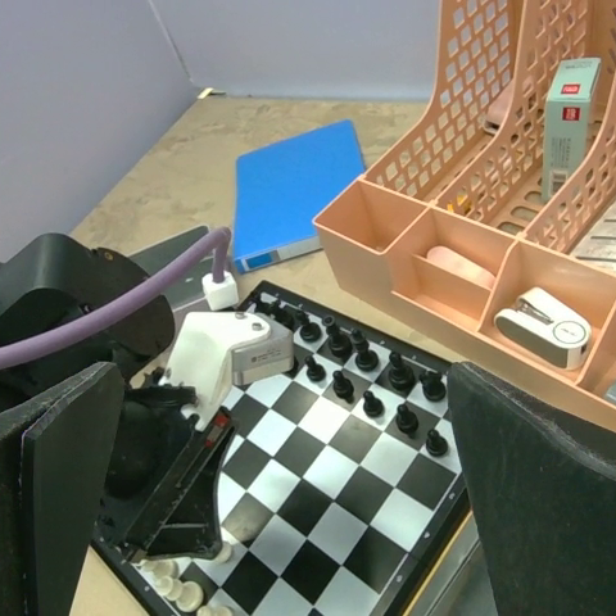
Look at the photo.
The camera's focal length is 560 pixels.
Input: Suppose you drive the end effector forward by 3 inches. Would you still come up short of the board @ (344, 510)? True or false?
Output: False
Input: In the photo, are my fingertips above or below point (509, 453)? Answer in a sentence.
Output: In the photo, the fingertips are above point (509, 453).
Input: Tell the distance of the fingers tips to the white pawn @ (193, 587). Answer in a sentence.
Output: It measures 12.0 inches.
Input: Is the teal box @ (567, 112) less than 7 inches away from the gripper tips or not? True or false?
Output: False
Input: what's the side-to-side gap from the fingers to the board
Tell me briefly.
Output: 1.6 inches to the right, roughly.
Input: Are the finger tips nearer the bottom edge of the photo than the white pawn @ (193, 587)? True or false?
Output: False.
